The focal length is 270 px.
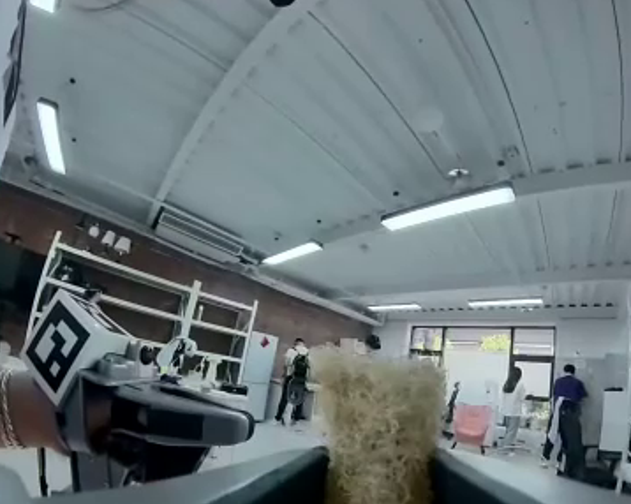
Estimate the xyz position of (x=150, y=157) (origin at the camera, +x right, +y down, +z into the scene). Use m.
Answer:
(-1.843, -1.098, 2.913)

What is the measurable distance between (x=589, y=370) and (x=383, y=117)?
4994 millimetres

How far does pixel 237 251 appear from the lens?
169.20 inches

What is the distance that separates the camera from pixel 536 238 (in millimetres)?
2505

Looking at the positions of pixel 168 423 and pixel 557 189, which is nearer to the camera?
pixel 168 423

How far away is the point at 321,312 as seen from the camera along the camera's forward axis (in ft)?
16.761

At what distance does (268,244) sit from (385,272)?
1.952 meters

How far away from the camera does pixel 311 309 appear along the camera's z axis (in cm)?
525.2

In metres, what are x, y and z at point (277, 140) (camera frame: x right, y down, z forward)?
(-0.361, -1.019, 2.484)

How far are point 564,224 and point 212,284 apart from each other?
488.7cm

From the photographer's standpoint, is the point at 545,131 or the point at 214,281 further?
the point at 214,281

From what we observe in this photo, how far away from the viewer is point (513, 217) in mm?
2376

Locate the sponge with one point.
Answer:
[376,443]

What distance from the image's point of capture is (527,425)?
288.7 cm

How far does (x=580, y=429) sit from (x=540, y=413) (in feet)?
9.060

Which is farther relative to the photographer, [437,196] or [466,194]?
[437,196]

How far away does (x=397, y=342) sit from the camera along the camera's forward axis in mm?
4434

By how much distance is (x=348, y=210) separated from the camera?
3.217 metres
